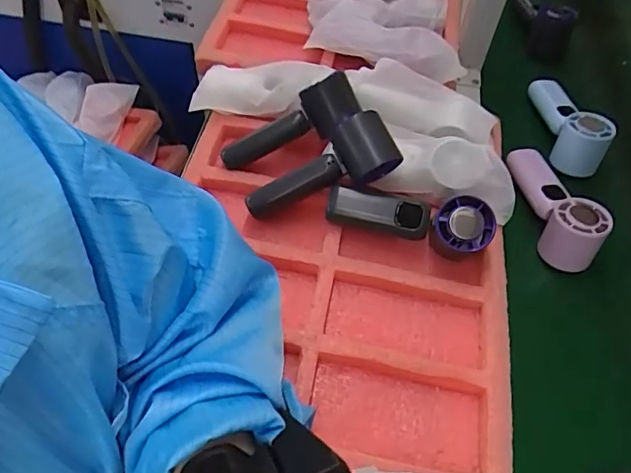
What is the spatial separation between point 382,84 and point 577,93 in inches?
19.02

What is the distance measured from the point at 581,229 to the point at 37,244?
447 millimetres

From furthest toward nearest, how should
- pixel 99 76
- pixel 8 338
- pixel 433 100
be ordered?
1. pixel 99 76
2. pixel 433 100
3. pixel 8 338

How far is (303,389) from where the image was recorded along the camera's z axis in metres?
0.404

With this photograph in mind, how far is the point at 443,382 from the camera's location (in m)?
0.417

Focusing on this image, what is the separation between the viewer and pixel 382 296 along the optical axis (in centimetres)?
47.2

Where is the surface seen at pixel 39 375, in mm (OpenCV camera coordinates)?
(-129, 65, 236)

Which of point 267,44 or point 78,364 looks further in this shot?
point 267,44

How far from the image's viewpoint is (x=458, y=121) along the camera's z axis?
20.10 inches

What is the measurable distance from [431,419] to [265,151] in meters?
0.306

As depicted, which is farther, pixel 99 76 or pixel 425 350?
pixel 99 76

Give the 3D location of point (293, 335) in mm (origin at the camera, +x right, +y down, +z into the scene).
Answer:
(-18, 85, 432)

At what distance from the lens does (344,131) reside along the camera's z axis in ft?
1.570

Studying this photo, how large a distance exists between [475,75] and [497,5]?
0.312ft

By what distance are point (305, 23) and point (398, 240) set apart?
351mm

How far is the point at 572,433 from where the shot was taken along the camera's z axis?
0.627 metres

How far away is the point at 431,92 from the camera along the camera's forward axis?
0.541 meters

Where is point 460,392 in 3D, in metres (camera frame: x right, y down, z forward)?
(0.119, 0.128, 0.418)

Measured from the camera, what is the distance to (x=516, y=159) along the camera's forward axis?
554mm

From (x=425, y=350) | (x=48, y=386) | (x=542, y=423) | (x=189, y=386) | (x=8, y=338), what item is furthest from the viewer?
(x=542, y=423)

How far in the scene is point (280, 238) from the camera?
1.628ft

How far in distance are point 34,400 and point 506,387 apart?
1.100 ft

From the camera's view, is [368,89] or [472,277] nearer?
[472,277]
